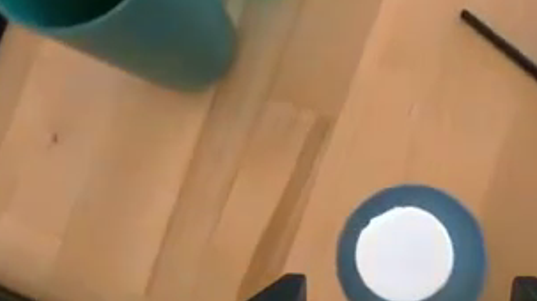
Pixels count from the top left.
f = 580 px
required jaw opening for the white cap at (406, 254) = 1.0 in
